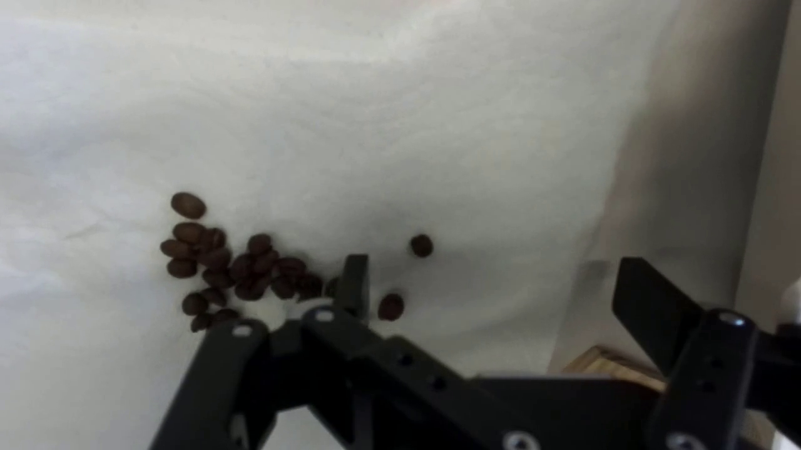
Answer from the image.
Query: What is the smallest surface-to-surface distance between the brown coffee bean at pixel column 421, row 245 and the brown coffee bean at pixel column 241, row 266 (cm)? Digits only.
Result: 5.4
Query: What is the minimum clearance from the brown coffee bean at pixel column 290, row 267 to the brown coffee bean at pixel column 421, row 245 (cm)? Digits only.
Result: 3.8
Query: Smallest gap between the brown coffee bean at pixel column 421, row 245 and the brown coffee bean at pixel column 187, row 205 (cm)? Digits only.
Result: 7.0
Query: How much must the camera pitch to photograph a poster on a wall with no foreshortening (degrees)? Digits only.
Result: 63
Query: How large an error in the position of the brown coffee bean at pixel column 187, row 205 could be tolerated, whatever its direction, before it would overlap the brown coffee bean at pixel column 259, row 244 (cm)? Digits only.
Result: 1.7
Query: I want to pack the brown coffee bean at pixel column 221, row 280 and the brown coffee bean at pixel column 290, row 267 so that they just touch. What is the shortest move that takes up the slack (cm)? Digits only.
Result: 1.6
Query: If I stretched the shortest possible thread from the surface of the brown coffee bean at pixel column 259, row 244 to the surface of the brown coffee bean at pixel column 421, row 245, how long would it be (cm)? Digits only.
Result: 4.8
